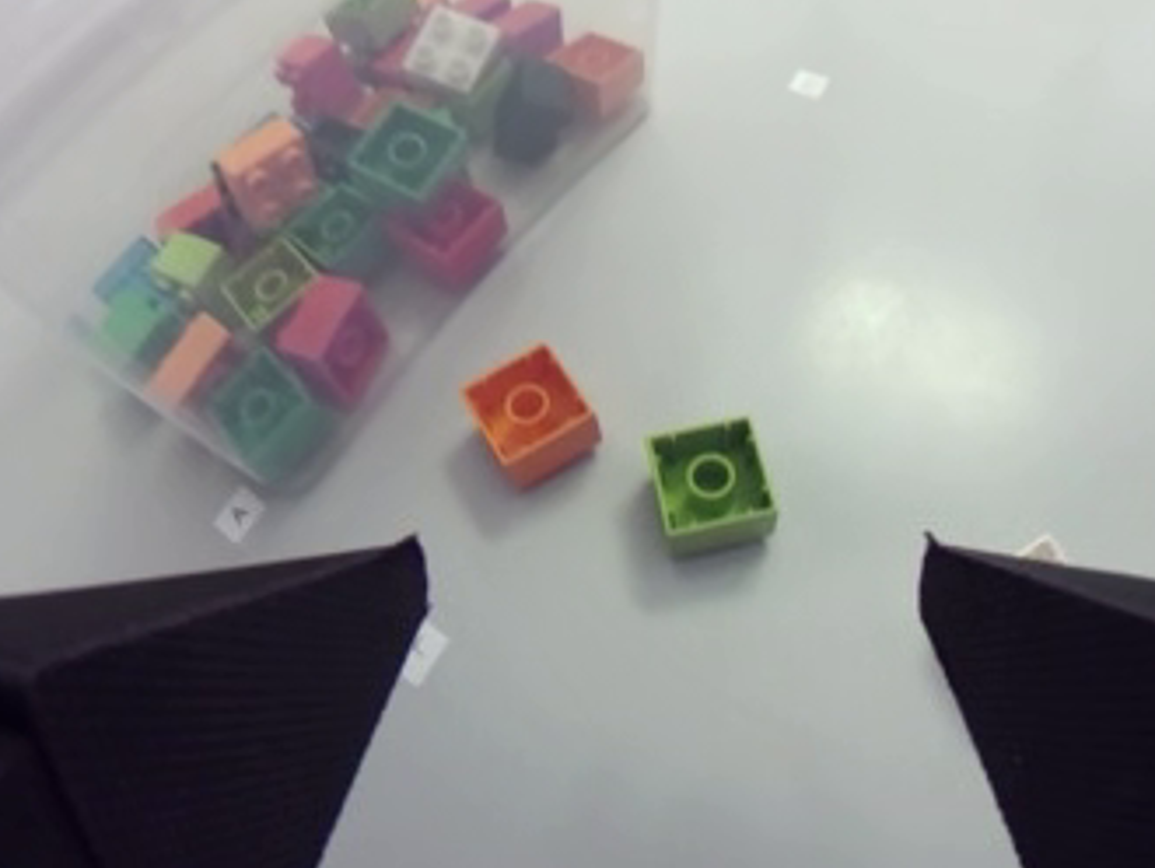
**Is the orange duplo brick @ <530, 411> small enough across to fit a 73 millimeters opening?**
yep

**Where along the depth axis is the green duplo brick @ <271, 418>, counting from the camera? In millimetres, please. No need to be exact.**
215

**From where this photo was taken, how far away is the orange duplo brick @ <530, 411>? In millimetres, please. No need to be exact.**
244

